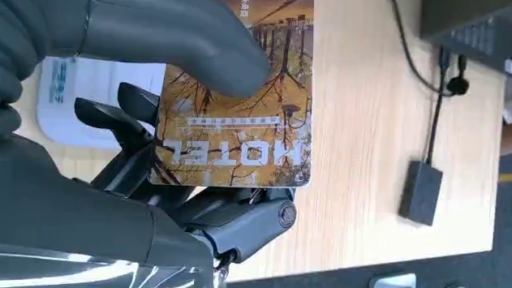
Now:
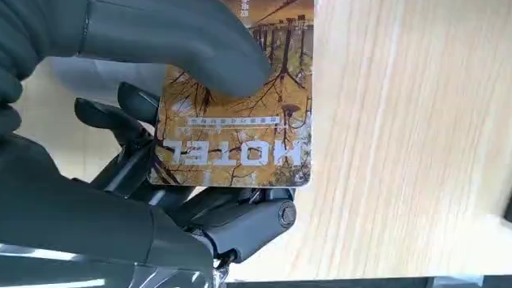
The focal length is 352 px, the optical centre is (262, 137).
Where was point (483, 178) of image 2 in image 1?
[378, 184]
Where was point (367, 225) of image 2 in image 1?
[293, 228]
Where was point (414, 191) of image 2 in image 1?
[327, 198]
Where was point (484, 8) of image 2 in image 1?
[363, 58]
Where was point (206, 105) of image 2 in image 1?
moved
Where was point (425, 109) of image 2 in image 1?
[328, 135]
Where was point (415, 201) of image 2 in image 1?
[329, 206]
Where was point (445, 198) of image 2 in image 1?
[352, 202]
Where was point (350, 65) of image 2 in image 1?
hidden
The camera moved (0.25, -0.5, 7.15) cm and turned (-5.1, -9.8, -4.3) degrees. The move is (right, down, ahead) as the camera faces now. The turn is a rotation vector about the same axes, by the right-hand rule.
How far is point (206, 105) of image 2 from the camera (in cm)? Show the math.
Same point in image 1: it moved, so can't triangulate
Depth ≈ 12.0 cm
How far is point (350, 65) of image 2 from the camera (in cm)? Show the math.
Same point in image 1: hidden, so can't triangulate
Depth ≈ 24.1 cm
